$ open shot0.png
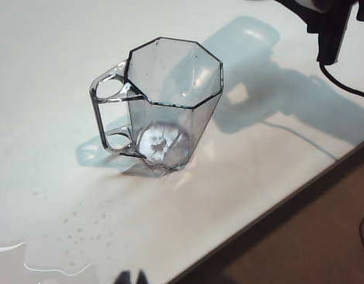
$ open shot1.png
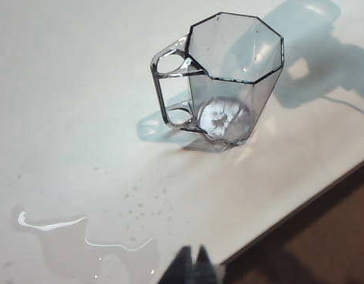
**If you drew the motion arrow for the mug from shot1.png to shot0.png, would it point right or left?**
left

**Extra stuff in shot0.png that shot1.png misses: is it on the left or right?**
right

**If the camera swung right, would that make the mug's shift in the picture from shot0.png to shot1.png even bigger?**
no

